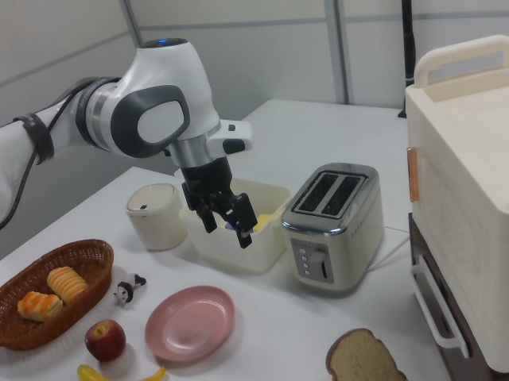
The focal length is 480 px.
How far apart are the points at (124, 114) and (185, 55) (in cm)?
12.0
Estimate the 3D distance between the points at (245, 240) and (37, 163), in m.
0.333
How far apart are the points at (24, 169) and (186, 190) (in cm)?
27.4
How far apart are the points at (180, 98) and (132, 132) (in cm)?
8.3
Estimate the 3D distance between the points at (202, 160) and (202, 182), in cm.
4.2
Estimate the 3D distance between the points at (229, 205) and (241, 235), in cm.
5.3
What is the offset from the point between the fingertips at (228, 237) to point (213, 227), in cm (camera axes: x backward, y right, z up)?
-2.8, -2.9, 1.6
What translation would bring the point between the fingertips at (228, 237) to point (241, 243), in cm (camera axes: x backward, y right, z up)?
4.5, 2.3, -0.5
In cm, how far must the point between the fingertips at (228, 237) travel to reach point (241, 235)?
5.7
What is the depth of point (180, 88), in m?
0.650
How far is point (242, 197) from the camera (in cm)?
74.9
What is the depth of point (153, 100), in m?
0.613
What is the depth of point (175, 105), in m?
0.633
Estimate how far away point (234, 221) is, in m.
0.775
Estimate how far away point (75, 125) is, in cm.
66.8
